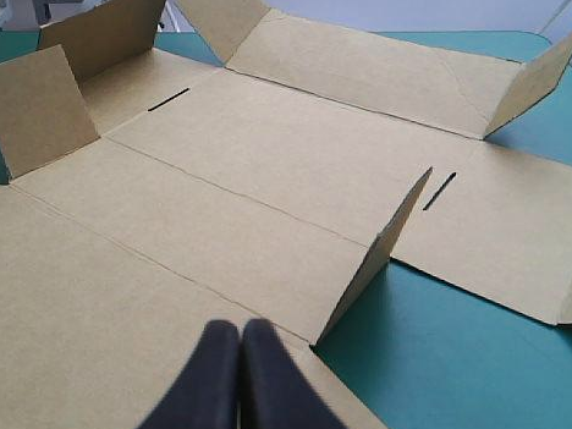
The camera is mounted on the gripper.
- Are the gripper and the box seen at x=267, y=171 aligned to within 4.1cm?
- no
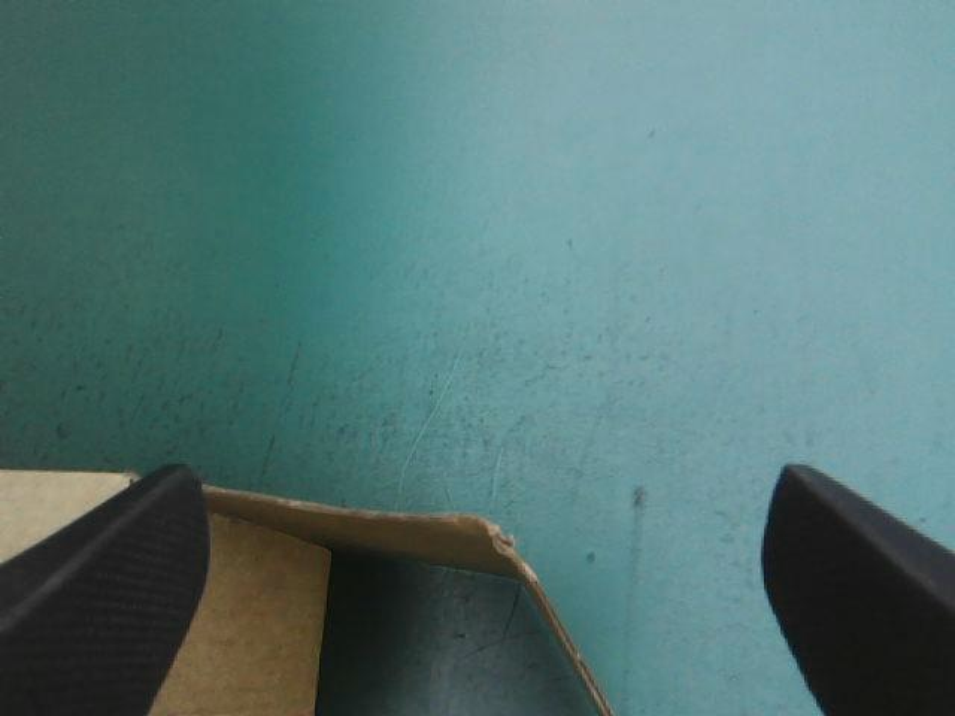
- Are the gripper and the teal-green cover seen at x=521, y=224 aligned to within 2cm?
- no
